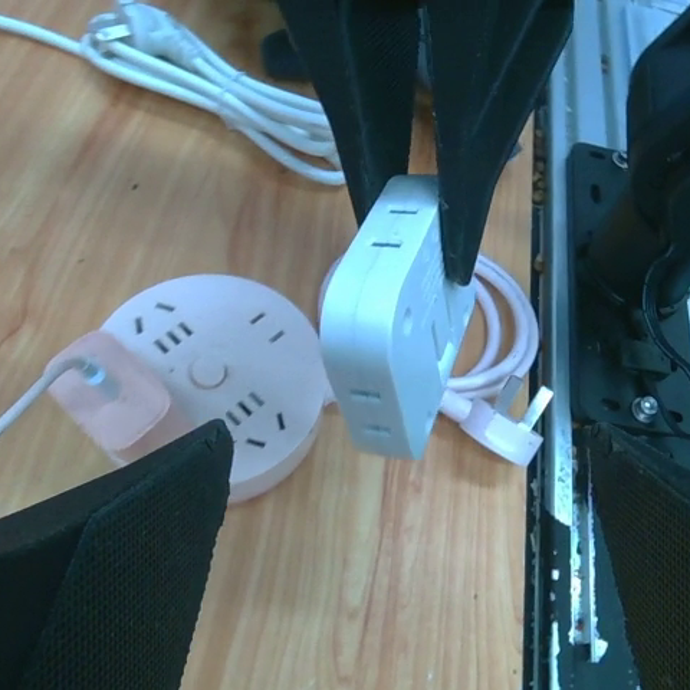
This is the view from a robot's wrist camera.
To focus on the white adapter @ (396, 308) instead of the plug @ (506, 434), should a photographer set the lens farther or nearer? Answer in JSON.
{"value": "nearer"}
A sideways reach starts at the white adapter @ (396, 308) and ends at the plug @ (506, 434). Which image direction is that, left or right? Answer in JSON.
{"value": "right"}
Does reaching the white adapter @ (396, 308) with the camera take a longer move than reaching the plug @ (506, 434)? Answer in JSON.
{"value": "no"}
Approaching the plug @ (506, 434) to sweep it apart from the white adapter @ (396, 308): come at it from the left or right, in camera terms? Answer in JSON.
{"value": "left"}
